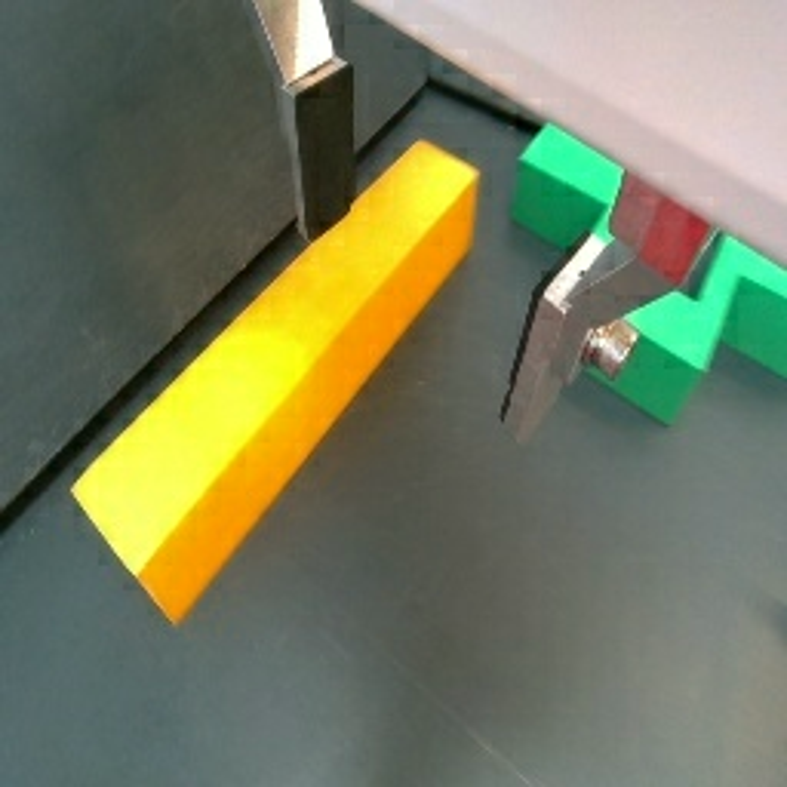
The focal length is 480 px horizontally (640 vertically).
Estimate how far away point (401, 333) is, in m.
0.237
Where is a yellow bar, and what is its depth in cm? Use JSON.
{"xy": [284, 385], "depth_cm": 17.8}
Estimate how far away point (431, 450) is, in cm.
20.7
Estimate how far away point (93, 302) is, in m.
0.207
